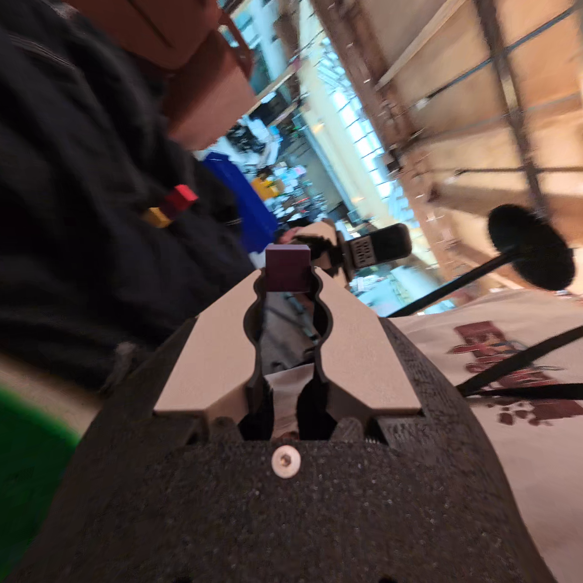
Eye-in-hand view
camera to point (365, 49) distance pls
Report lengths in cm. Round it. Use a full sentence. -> In this image, the depth of point (365, 49) is roughly 427 centimetres.
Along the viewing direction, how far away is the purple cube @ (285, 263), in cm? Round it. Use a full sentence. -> From where the picture was taken, the purple cube @ (285, 263) is about 14 centimetres away.
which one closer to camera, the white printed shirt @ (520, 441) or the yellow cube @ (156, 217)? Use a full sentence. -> In this photo, of the white printed shirt @ (520, 441) and the yellow cube @ (156, 217), the one closer to the camera is the white printed shirt.
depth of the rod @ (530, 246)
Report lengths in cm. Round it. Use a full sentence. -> The depth at the rod @ (530, 246) is 96 centimetres.
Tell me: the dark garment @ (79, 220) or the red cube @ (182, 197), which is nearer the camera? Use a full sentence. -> When the dark garment @ (79, 220) and the red cube @ (182, 197) are compared by distance to the camera, the closer is the dark garment.
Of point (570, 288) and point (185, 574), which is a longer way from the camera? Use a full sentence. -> Of point (570, 288) and point (185, 574), the one farther from the camera is point (570, 288).
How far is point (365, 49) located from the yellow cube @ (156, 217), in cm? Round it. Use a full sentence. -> Measured point to point, point (365, 49) and the yellow cube @ (156, 217) are 587 centimetres apart.
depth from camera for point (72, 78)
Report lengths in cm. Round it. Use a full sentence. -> The camera is separated from point (72, 78) by 31 centimetres.
